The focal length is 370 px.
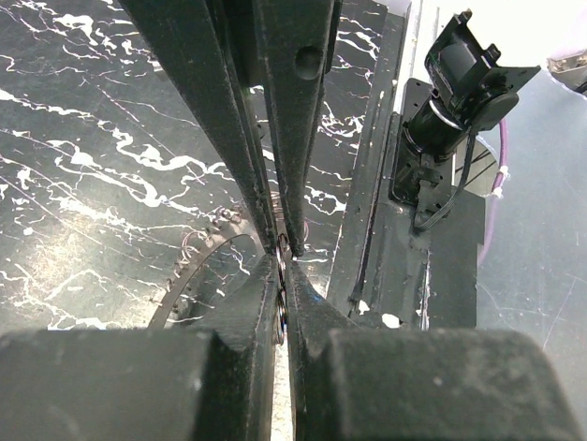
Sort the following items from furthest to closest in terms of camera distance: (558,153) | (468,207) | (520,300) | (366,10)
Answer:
(366,10) → (558,153) → (468,207) → (520,300)

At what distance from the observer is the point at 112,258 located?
303 millimetres

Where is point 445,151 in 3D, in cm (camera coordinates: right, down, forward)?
(17.3, -7.9, 42.1)

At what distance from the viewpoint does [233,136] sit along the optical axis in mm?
116

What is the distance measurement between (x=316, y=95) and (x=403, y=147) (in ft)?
1.143

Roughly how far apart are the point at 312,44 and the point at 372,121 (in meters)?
0.372

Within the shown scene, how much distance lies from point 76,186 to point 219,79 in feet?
0.921

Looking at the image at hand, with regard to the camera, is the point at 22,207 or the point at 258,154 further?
the point at 22,207

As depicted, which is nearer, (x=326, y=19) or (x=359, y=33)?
(x=326, y=19)

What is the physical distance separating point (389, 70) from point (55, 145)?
0.420 m

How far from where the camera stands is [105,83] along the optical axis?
380 millimetres

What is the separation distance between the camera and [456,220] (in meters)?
0.409

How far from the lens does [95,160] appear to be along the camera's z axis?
0.338 m

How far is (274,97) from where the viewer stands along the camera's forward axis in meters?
0.107

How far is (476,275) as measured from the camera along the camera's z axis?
0.383 m

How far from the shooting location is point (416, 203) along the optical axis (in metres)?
0.402

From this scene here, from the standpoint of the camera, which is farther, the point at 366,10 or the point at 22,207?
the point at 366,10

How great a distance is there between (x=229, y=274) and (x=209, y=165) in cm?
11.5

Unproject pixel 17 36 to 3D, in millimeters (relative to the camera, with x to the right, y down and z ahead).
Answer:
(-293, -196, 380)

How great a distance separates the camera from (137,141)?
1.172 feet

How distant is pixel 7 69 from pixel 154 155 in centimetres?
17.5

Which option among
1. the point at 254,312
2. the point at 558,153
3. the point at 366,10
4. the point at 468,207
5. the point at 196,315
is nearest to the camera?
the point at 254,312

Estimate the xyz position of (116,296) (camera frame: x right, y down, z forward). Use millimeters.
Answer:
(-143, 61, 290)
